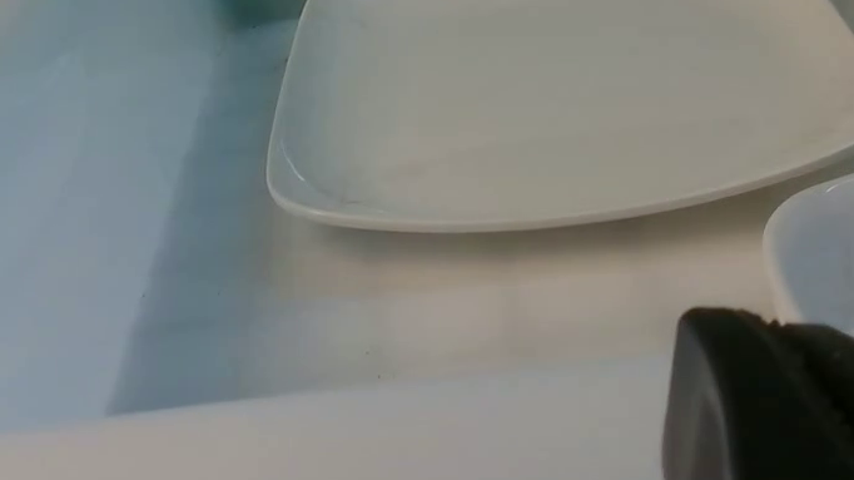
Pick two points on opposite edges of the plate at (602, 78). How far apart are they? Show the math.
True span ≈ 22.9 cm
Opposite edges: (271, 130), (851, 33)
Span in pixels = √((851 - 271)² + (130 - 33)²) = 588 px
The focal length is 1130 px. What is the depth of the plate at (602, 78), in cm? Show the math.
Depth = focal length · true span / span in pixels = 1130 · 22.9 / 588 = 44.0 cm
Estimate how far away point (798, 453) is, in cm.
8.6
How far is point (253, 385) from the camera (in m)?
0.363
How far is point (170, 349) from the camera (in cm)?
38.6
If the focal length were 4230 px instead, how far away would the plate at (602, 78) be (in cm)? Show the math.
Depth = focal length · true span / span in pixels = 4230 · 22.9 / 588 = 164.7 cm
